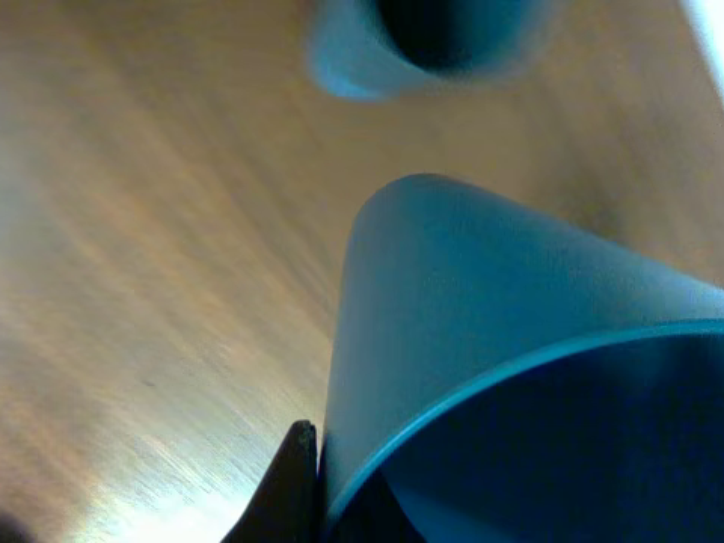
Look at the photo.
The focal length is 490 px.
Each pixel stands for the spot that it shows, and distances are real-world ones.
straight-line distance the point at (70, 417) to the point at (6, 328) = 8.4 centimetres.
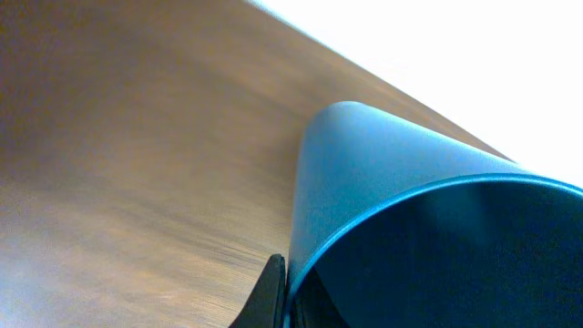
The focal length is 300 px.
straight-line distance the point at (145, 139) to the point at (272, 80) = 22.4 centimetres.
